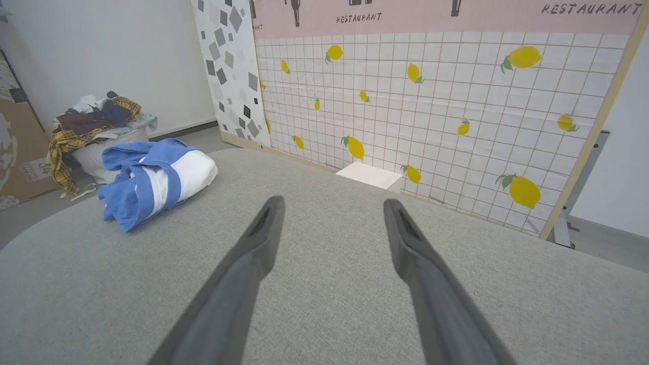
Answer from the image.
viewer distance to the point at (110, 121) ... 121.7 centimeters.
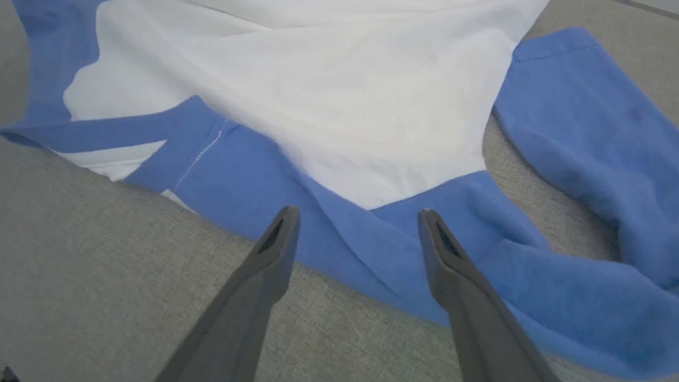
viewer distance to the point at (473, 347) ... 6.5 centimeters.
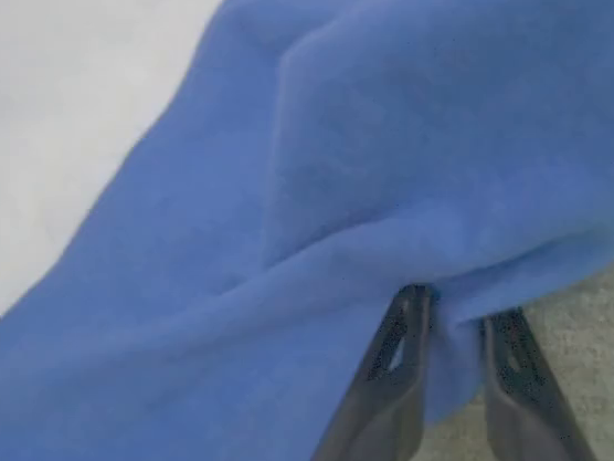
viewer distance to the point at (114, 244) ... 15.0 centimeters.
